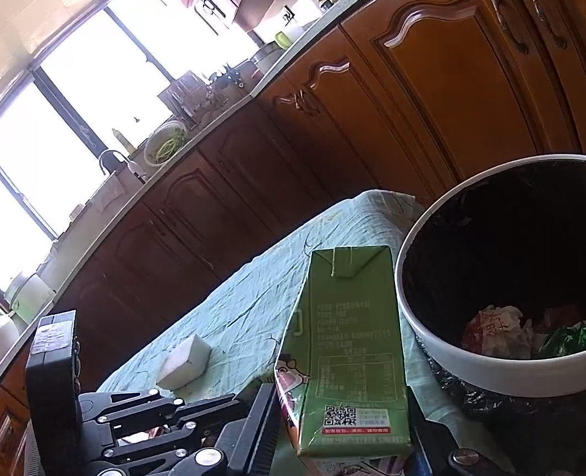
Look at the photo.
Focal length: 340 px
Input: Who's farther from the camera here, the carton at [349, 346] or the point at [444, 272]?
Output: point at [444, 272]
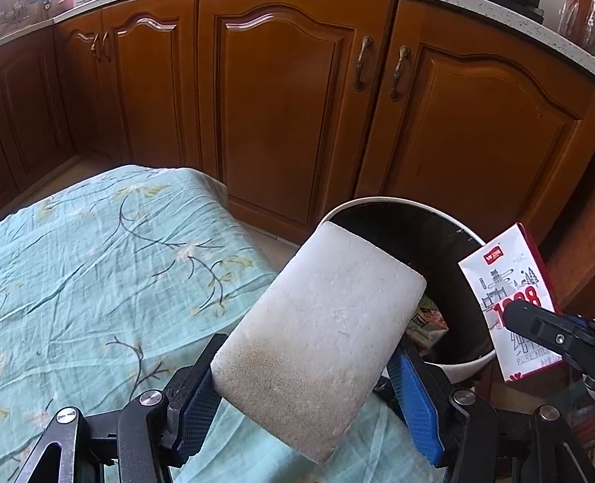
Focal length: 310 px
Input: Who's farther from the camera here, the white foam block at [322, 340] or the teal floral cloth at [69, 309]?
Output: teal floral cloth
